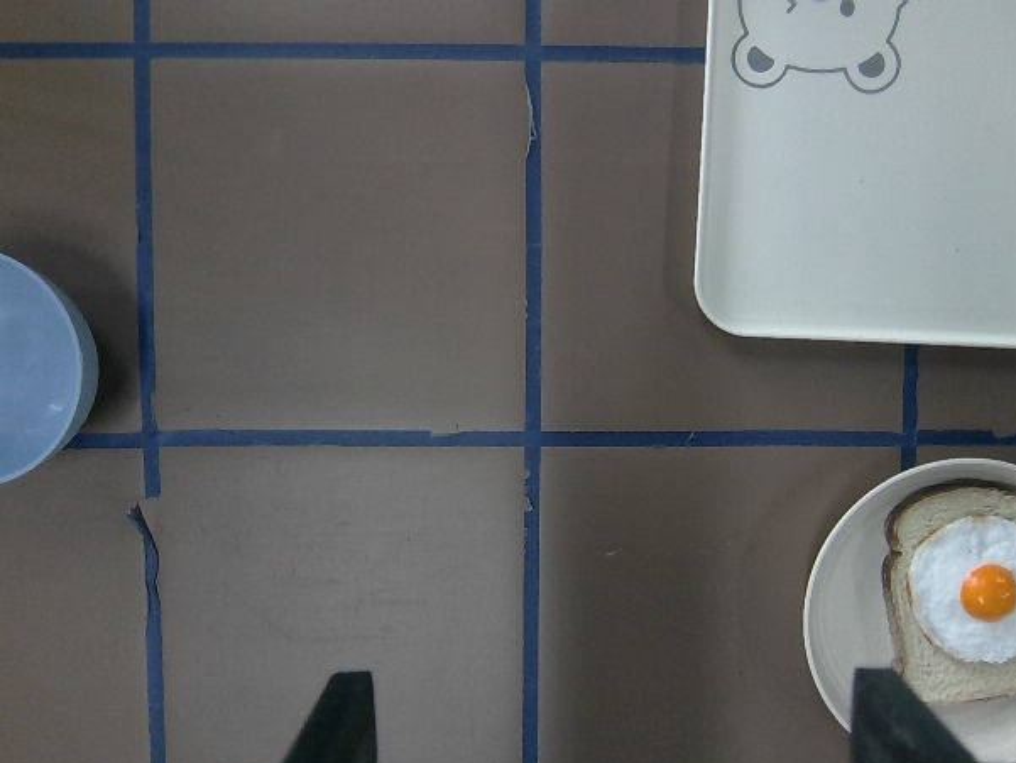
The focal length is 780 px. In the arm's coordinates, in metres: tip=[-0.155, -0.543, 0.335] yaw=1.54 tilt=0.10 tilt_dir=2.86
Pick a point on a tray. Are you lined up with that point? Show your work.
Tray: at (891, 164)
Spot straight below the gripper: (557, 493)
Error right in the image: about 0.212 m
Error up in the image: about 0.200 m
Image right, in the arm's axes = (cos(yaw), sin(yaw)) = (cos(1.54), sin(1.54)) = (0.031, 1.000)
Image up, in the arm's axes = (-sin(yaw), cos(yaw)) = (-1.000, 0.031)
Move = error right * image right + error up * image up = 0.212 * (0.031, 1.000) + 0.200 * (-1.000, 0.031) = (-0.193, 0.218) m
Goal = tip + move = (-0.155, -0.543) + (-0.193, 0.218) = (-0.348, -0.325) m
Length of the move = sqrt((-0.193)^2 + 0.218^2) = 0.291 m
Lined up (within 0.02 m)? 0.291 >= 0.02, so no
